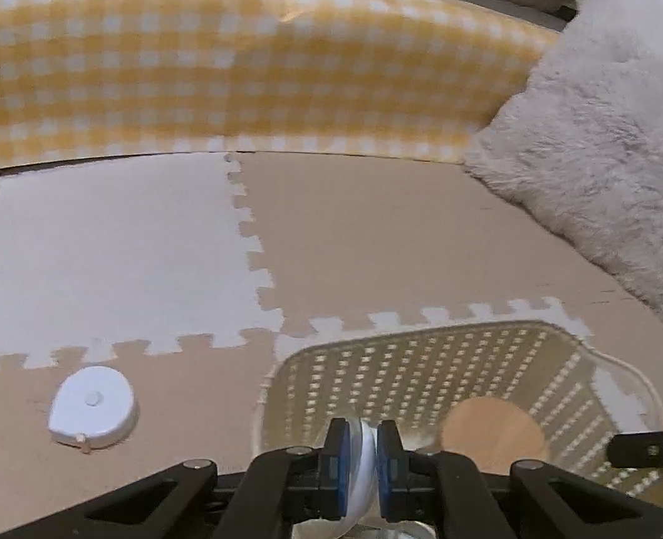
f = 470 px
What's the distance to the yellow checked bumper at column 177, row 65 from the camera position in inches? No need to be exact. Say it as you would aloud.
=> Eighteen inches
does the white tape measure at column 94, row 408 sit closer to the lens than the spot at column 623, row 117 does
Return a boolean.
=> True
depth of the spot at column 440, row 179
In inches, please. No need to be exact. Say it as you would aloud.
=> Twenty-three inches
